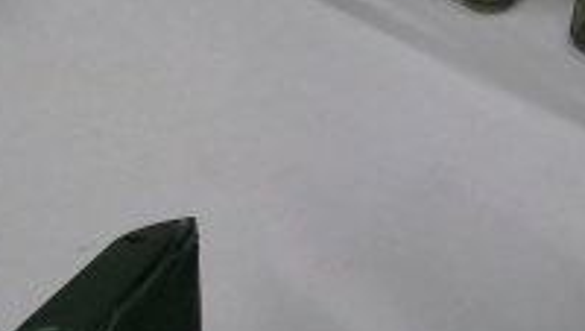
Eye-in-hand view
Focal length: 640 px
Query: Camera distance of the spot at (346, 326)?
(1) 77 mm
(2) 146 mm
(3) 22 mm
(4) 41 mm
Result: (2) 146 mm
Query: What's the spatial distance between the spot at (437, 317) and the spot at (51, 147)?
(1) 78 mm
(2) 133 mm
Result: (2) 133 mm
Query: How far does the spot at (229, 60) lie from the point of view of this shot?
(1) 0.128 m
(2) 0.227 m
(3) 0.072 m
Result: (2) 0.227 m
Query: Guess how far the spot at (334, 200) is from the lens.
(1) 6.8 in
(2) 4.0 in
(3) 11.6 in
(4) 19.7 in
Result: (1) 6.8 in
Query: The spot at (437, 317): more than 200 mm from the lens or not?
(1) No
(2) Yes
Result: (1) No
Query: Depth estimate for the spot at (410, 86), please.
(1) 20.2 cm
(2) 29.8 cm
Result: (1) 20.2 cm
